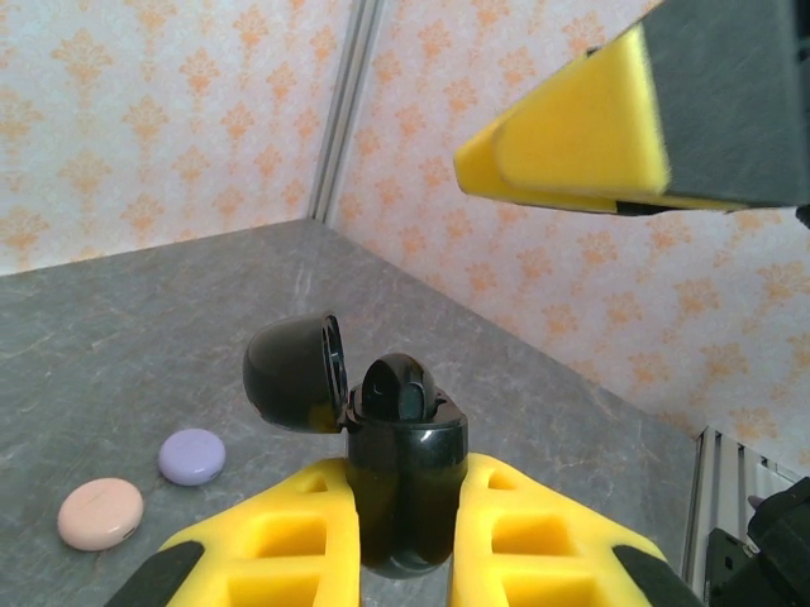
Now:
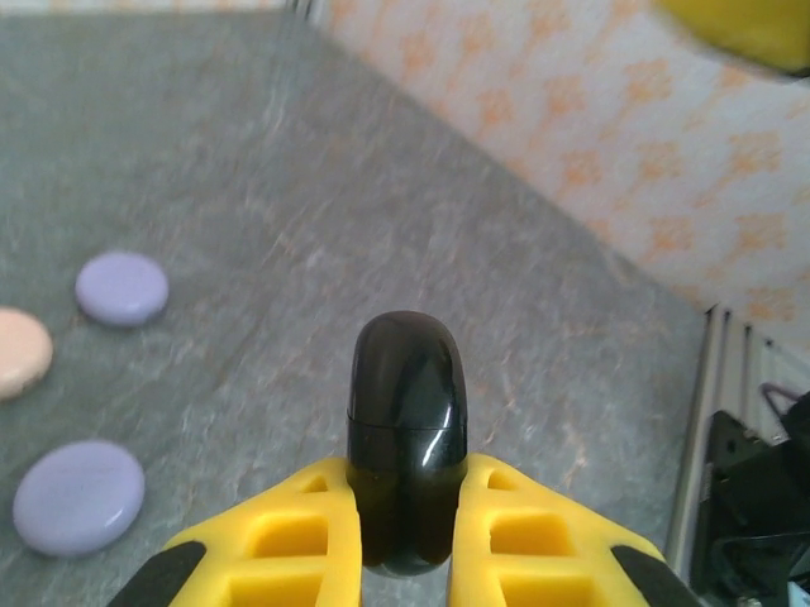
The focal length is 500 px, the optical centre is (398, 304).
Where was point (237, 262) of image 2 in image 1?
[275, 428]
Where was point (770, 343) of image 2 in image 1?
[765, 461]
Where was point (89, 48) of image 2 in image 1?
[164, 273]
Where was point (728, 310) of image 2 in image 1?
[718, 432]
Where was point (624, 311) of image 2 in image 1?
[613, 442]
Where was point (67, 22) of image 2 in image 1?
[149, 255]
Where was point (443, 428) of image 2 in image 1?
moved
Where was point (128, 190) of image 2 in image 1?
[193, 378]
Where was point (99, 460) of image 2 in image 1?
hidden
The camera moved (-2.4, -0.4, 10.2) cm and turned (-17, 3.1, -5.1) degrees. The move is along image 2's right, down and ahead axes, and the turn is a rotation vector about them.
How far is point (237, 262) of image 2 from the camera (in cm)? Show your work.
Same point in image 1: (275, 428)
Lens distortion: small
Without the rotation = (275, 428) rotated by (17, -3.1, 5.1) degrees = (245, 266)
Parallax in x = 245 - 237 = 8 px, too small to triangulate
Depth ≈ 36.2 cm
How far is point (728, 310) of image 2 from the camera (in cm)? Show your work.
Same point in image 1: (718, 432)
Lens distortion: small
Without the rotation = (718, 432) rotated by (17, -3.1, 5.1) degrees = (665, 304)
Parallax in x = 665 - 728 = -63 px
Pixels from centre = 665 - 398 = 267 px
Depth = (focal length × move right - pixels from centre × move ahead) / parallax = (500 × (-2.4) - 267 × 10.2) / (-63) = (-1200 - 2723.4) / (-63) = -3923.4 / (-63) = 62.3 cm
